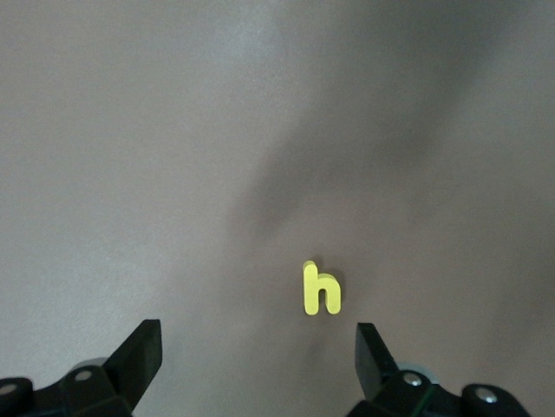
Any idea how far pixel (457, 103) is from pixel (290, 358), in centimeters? Around 19.9 cm.
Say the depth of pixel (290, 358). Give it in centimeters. Around 22.7 cm.
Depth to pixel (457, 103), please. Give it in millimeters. Around 213 mm.
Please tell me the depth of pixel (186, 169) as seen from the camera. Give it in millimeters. Around 210 mm.
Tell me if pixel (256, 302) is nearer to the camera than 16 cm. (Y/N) N.
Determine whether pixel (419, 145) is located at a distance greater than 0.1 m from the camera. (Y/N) Y.
